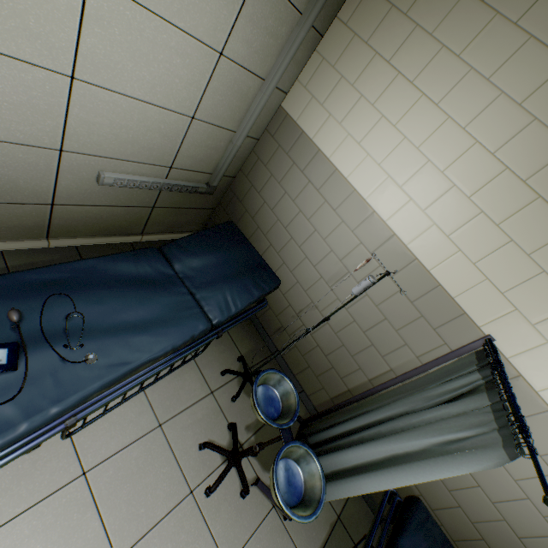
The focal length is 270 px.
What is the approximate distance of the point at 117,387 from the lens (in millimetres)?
1421

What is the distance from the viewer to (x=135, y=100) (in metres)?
1.84

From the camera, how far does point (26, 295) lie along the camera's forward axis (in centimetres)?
135

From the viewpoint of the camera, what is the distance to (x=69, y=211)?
2242mm

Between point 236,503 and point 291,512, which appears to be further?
point 236,503

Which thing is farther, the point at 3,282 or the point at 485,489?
the point at 485,489

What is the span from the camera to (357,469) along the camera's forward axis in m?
1.76

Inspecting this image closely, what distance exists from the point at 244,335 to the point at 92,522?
182 centimetres

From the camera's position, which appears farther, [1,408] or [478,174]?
[478,174]

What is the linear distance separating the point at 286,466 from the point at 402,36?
3.02m

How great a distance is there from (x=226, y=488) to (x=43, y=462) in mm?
1211

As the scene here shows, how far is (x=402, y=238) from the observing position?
7.00ft

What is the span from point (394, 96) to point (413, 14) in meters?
0.49

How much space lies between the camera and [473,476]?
6.89 ft

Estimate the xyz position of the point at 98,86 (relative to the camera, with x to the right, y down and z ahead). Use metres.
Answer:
(-1.06, -1.14, 1.66)

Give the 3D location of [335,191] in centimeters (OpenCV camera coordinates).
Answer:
(54, -73, 241)

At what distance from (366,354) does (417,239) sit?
109 centimetres

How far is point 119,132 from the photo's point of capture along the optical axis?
76.7 inches

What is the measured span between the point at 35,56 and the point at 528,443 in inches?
114

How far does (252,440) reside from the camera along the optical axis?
2.41 meters

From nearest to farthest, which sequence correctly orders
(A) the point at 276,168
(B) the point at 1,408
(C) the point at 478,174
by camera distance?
(B) the point at 1,408 < (C) the point at 478,174 < (A) the point at 276,168

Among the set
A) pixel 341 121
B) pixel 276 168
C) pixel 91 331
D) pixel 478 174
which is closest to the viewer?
pixel 91 331

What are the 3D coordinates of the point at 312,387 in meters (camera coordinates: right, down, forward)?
(0.41, 1.20, 2.89)
